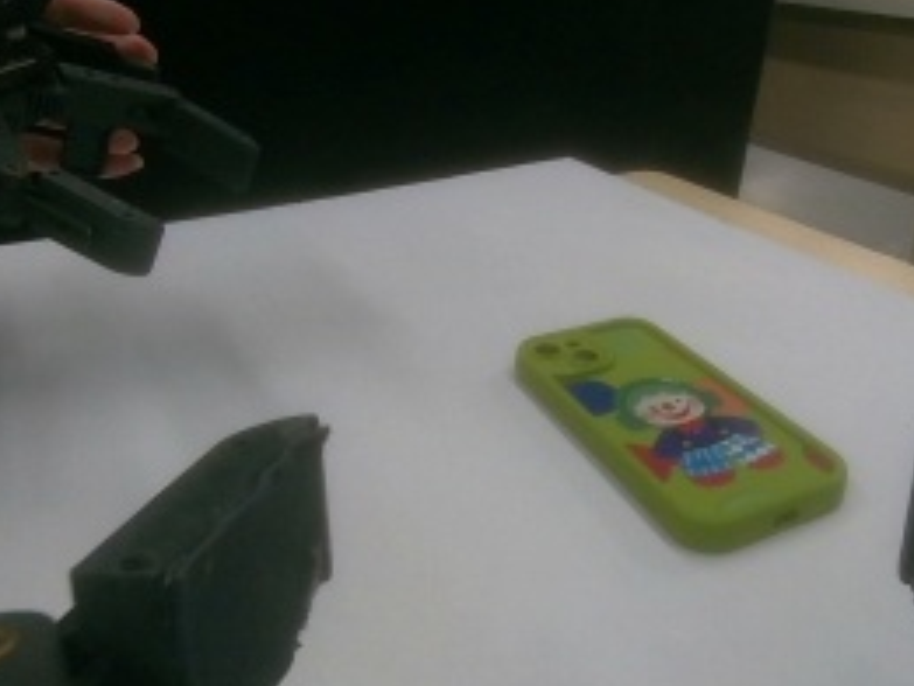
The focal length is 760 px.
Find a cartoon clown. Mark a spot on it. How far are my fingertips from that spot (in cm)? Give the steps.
Where the fingertips would meet: at (609, 451), depth ≈ 11.2 cm
Cartoon clown: at (705, 442), depth ≈ 29.8 cm
Ahead = object depth - fingertip depth = 29.8 - 11.2 = 18.6 cm
Right of the fingertips ≈ 5.2 cm
Down from the fingertips ≈ 0.8 cm
Straight-line distance = sqrt(ahead^2 + right^2 + down^2) = sqrt(18.6^2 + 5.2^2 + 0.8^2) = 19.3 cm
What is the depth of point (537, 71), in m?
1.147
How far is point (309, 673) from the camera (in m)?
0.218
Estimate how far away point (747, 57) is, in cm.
139.6
